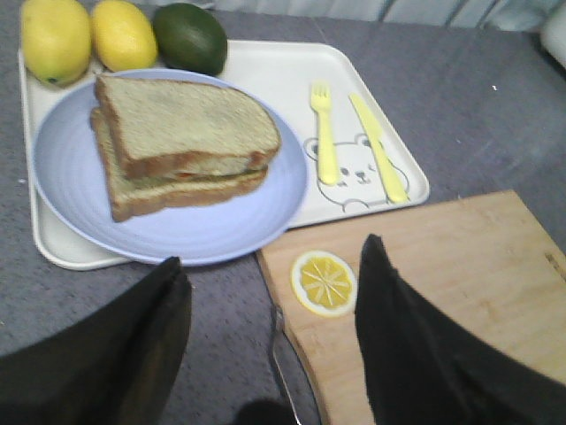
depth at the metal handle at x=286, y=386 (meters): 0.309
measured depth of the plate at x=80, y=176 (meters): 0.355
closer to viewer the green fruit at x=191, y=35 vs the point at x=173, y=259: point at x=173, y=259
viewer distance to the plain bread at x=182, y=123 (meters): 0.340
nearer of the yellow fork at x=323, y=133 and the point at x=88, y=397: point at x=88, y=397
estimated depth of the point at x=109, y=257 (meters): 0.323
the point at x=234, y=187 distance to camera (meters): 0.366
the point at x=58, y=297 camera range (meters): 0.303
